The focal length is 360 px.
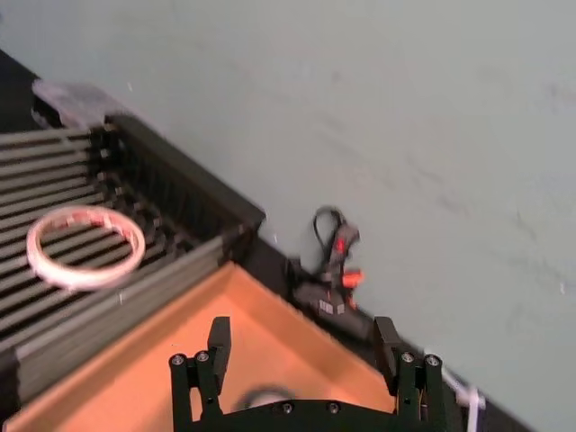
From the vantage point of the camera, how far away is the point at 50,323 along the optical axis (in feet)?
0.836

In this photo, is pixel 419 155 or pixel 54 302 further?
pixel 419 155

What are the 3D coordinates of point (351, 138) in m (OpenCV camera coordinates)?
(0.062, -0.085, 0.363)

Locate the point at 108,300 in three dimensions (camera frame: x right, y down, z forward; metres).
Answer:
(-0.113, 0.049, 0.219)

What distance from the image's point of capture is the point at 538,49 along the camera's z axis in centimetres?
26.9

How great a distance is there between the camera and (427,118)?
1.057 feet

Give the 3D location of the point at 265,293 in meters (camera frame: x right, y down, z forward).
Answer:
(-0.023, 0.068, 0.332)

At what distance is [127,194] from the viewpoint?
0.401m

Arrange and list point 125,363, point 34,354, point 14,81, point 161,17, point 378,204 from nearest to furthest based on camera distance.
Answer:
point 34,354
point 125,363
point 378,204
point 161,17
point 14,81

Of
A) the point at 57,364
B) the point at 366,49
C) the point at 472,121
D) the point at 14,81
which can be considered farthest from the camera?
the point at 14,81

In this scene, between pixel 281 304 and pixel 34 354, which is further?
pixel 281 304

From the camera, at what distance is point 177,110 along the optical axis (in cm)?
46.7

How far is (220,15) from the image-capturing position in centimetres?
39.4

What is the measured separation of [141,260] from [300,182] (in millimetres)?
188

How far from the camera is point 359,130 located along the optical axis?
1.169 feet

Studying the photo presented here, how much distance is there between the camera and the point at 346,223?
15.07 inches

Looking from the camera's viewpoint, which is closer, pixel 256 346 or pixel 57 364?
pixel 57 364

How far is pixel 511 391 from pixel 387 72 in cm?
35.0

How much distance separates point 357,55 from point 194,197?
0.208 metres

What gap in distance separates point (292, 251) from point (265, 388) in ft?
0.660

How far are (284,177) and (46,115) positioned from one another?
0.326m

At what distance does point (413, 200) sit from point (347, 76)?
138 millimetres

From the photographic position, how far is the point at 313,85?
1.199ft
